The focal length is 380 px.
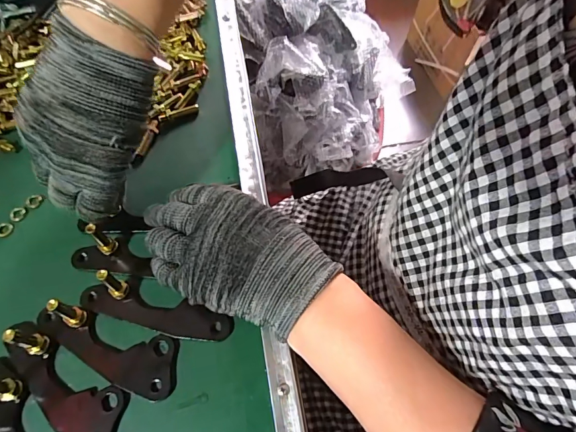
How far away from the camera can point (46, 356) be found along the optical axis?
0.843ft

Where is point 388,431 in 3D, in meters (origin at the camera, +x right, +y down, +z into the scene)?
(0.056, 0.120, 0.209)

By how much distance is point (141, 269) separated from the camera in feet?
0.946

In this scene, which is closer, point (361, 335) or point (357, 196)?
point (361, 335)

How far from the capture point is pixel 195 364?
255 mm

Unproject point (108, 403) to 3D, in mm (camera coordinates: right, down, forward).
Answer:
(-117, 123, 240)

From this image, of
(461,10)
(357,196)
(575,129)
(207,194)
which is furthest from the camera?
(357,196)

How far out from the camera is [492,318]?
0.203 m

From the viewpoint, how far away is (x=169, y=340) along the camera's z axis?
0.855ft

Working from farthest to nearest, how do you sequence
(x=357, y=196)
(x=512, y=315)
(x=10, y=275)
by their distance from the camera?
(x=357, y=196), (x=10, y=275), (x=512, y=315)

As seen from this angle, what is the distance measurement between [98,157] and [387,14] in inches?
72.11

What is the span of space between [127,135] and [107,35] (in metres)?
0.058

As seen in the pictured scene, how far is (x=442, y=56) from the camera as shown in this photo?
52.63 inches

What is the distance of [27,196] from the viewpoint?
0.320 m

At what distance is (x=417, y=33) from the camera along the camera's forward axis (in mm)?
1456

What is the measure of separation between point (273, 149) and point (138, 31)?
552 millimetres

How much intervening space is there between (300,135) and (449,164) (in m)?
0.529

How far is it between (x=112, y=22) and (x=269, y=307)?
0.193m

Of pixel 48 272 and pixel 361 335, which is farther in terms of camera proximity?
pixel 48 272

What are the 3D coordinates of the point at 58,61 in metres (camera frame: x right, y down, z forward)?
(-0.136, -0.091, 0.228)

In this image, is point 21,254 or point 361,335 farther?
point 21,254

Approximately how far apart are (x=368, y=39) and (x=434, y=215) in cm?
72.0

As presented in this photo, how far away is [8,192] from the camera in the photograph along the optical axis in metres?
0.323
